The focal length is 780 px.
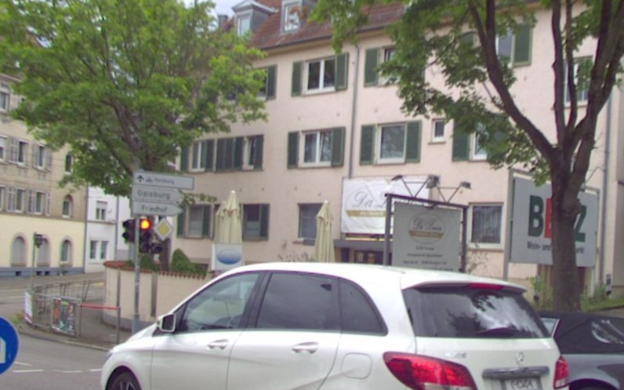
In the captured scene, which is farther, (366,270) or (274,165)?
(274,165)

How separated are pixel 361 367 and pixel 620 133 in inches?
826

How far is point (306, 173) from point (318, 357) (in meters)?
27.2

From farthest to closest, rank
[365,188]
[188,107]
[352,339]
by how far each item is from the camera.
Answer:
1. [365,188]
2. [188,107]
3. [352,339]

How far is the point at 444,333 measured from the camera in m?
4.47

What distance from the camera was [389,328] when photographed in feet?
15.2

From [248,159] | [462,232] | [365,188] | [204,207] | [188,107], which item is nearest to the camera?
[462,232]

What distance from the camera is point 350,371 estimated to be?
466 cm

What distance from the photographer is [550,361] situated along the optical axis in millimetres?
4849

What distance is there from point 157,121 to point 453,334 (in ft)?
63.6

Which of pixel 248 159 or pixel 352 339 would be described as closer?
pixel 352 339

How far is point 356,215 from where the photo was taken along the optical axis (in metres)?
29.5

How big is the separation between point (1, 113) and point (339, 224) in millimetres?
30253

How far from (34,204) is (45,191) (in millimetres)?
1441

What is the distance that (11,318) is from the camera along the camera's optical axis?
3245 cm

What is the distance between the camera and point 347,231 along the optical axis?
29785 millimetres

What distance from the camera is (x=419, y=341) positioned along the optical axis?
14.7 feet

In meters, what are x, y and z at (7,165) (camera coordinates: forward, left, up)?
(51.17, 19.58, 1.80)

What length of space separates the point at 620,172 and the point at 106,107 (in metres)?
15.7

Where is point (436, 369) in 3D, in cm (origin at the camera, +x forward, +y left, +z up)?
(434, -70, -96)

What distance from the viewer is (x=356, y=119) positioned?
99.6ft

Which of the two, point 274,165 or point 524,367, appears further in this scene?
point 274,165

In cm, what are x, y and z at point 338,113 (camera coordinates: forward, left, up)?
(3101, -104, 308)
